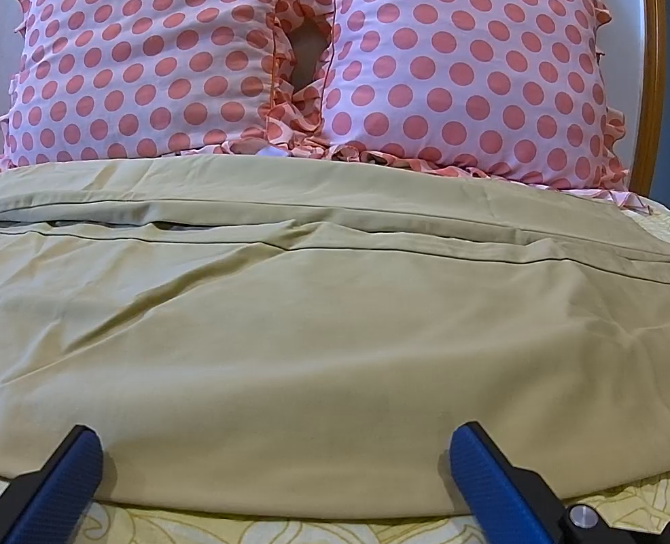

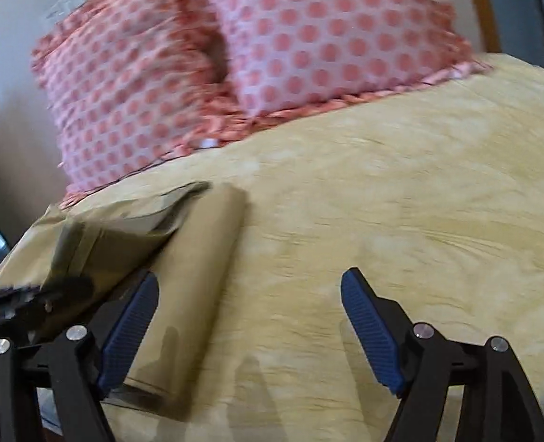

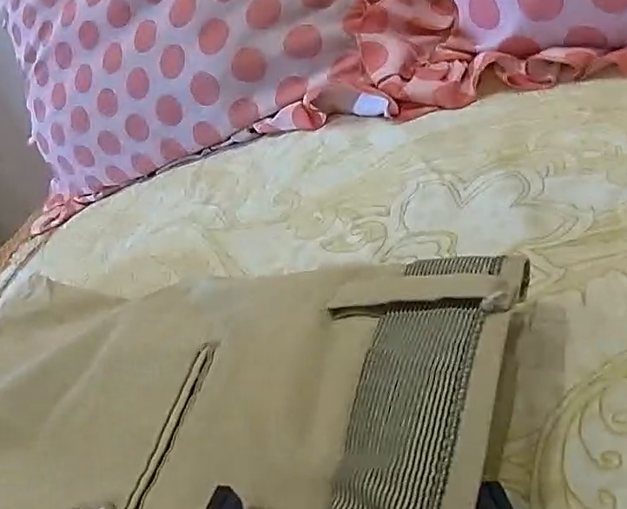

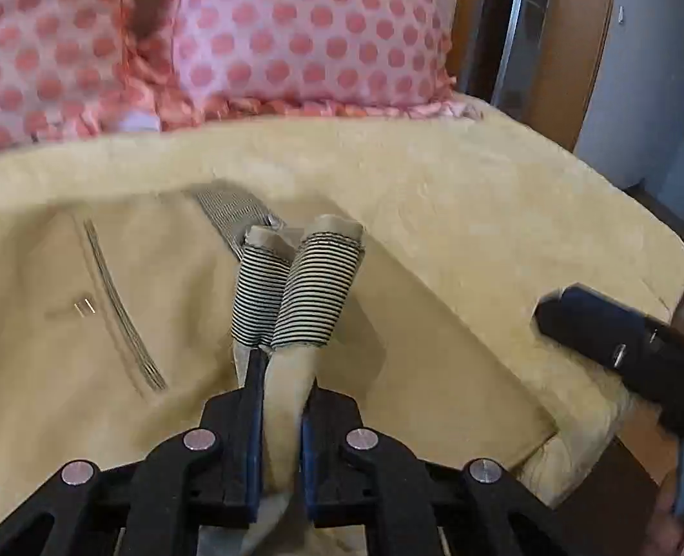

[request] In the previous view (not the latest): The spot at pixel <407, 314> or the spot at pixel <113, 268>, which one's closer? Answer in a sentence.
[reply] Measured from the camera, the closer of the spot at pixel <113, 268> and the spot at pixel <407, 314> is the spot at pixel <407, 314>.
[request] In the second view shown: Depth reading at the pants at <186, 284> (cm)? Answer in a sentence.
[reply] The pants at <186, 284> have a depth from the camera of 16.7 cm.
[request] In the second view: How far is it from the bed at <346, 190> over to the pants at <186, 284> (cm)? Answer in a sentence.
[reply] The bed at <346, 190> and the pants at <186, 284> sit about 14.0 cm from each other.
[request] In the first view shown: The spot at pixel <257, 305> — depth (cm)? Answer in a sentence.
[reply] The distance from the camera to the spot at pixel <257, 305> is 18.4 cm.
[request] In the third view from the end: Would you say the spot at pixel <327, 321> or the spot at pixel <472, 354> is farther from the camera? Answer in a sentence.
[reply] Between the spot at pixel <327, 321> and the spot at pixel <472, 354>, the object deeper in the scene is the spot at pixel <327, 321>.
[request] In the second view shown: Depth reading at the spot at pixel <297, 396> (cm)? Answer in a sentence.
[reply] The camera's distance to the spot at pixel <297, 396> comes out to 11.1 cm.
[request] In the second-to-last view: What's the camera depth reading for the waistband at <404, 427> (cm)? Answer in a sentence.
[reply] The camera's distance to the waistband at <404, 427> comes out to 11.3 cm.
